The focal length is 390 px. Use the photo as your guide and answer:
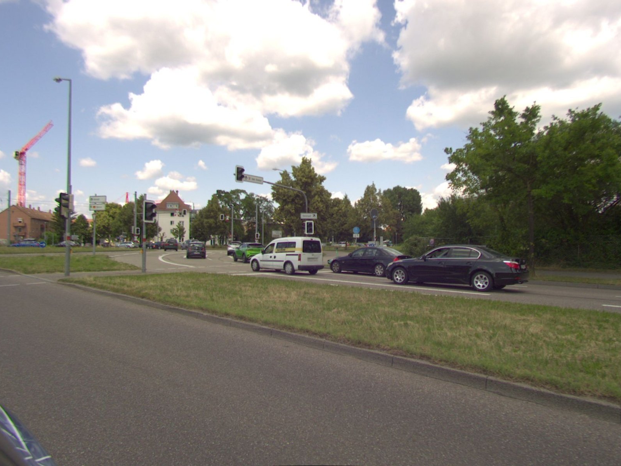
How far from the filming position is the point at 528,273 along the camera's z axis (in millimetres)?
11150

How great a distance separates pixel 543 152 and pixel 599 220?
7.85 metres

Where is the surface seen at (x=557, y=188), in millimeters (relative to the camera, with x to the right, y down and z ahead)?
(10139, -1774, 15661)

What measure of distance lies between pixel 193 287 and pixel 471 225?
68.6ft

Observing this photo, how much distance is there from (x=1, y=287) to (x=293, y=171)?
29799 mm

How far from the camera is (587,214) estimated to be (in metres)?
19.7

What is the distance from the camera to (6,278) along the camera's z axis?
15.3 metres

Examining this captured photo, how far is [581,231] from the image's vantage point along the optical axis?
67.0ft

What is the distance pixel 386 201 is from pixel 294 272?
3580 centimetres

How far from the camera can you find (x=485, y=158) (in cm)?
1748

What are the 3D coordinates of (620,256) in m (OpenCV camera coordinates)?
(15.34, 1.11, 18.81)

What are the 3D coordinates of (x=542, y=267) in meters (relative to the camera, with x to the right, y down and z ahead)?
(6.99, 1.02, 11.53)

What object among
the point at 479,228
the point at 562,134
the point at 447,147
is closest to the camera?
the point at 562,134

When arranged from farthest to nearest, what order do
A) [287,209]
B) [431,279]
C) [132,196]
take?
[132,196]
[287,209]
[431,279]

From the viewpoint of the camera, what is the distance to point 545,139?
17.4 meters

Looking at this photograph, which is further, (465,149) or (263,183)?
(263,183)

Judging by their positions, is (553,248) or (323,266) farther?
(553,248)

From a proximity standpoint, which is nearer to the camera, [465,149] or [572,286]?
[572,286]

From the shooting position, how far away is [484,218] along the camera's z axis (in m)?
22.7

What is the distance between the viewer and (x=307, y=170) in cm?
4236

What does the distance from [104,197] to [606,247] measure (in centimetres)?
3391

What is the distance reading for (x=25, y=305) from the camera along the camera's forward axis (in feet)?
28.7

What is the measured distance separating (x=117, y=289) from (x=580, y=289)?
1512 cm
